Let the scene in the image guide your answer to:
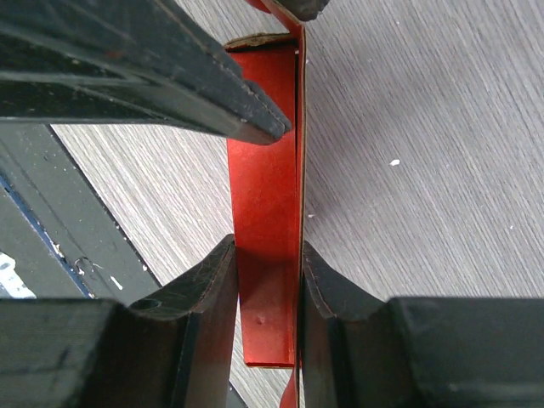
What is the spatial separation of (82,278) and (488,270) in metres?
0.296

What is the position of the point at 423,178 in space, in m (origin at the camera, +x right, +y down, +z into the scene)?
(0.091, -0.016, 0.201)

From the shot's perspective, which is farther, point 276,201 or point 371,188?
point 371,188

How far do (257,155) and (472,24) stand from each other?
151mm

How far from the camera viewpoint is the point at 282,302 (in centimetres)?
12.7

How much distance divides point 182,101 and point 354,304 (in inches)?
2.20

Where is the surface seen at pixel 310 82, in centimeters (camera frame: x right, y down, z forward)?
(2.2, -7.2, 19.6)

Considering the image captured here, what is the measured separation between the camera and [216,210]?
0.753ft

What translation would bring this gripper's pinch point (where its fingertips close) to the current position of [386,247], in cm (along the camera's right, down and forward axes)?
(7.7, 1.1, 6.8)

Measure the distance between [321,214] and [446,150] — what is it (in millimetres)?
84

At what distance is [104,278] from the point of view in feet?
0.856

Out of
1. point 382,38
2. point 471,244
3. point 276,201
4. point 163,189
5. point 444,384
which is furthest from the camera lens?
point 163,189

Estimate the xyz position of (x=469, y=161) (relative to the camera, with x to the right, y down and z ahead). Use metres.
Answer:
(0.116, -0.025, 0.195)

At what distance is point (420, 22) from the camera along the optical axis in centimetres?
17.9

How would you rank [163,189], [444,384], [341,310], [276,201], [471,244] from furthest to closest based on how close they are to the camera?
[163,189] > [471,244] > [276,201] > [341,310] > [444,384]

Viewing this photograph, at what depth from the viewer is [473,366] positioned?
31 mm

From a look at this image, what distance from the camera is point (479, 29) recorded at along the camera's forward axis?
0.175m

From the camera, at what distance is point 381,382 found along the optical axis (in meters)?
0.041

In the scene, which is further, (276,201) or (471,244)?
(471,244)

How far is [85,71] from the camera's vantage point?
0.051 m

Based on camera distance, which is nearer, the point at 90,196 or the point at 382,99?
the point at 382,99

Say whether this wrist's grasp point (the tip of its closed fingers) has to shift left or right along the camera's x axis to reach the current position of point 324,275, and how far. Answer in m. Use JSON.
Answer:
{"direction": "right", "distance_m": 0.018}

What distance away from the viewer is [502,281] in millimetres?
211

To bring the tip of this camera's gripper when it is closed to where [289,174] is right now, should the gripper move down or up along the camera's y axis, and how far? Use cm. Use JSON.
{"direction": "up", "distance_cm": 2.8}

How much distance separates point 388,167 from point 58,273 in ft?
0.863

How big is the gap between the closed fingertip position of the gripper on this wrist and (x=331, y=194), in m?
0.079

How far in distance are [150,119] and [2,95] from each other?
0.096ft
